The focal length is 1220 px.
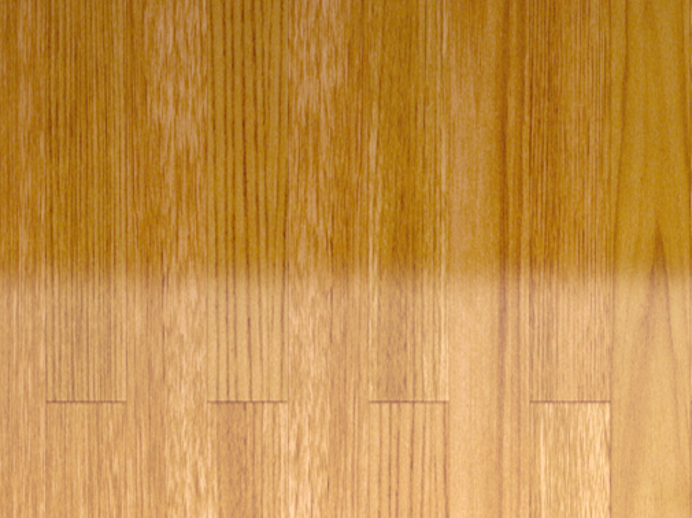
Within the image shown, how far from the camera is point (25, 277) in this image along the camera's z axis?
1.26ft

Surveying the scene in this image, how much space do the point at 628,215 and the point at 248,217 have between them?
0.12m

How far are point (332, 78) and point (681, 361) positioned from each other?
0.15 m

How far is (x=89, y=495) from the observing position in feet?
1.27

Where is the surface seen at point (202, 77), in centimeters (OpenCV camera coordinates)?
(-5, -6, 39)

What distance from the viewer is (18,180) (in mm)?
385

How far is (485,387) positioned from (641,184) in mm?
83

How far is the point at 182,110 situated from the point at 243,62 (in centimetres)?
2

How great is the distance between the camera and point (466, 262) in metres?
0.40

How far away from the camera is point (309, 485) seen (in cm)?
39

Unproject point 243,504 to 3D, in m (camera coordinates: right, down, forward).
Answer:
(-0.03, 0.08, 0.39)

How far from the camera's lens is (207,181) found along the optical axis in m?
0.39

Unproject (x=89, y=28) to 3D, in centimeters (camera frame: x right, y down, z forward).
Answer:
(-8, -7, 39)

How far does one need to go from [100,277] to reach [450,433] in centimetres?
12

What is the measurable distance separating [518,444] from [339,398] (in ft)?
0.20

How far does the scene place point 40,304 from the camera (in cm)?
39

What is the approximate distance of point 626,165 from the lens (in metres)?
0.40

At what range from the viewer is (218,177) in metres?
0.39
